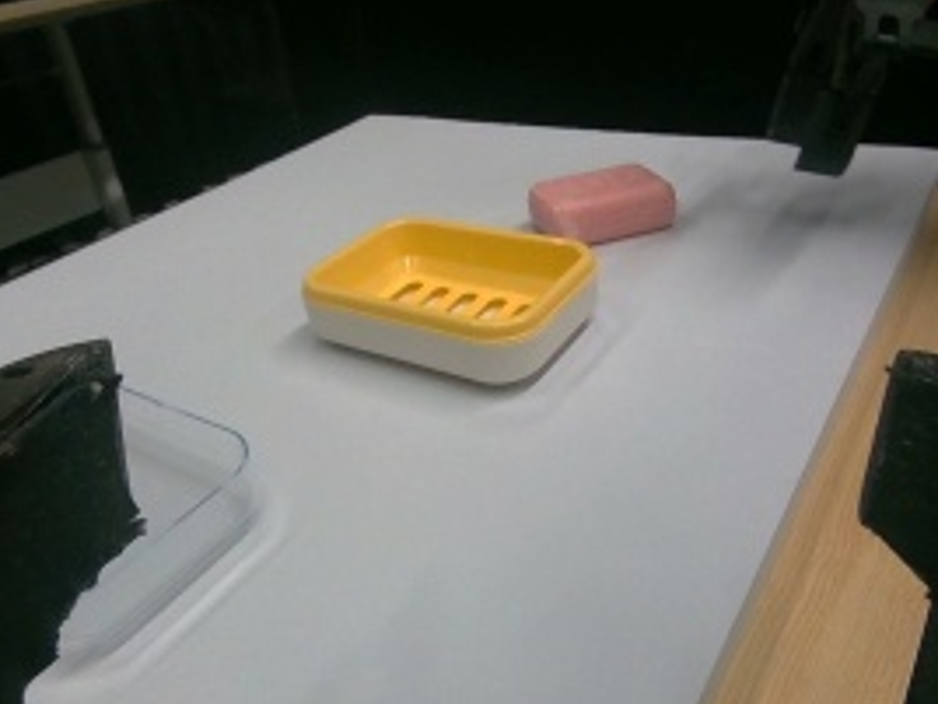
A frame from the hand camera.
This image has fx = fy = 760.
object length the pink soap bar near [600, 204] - 8.4 centimeters
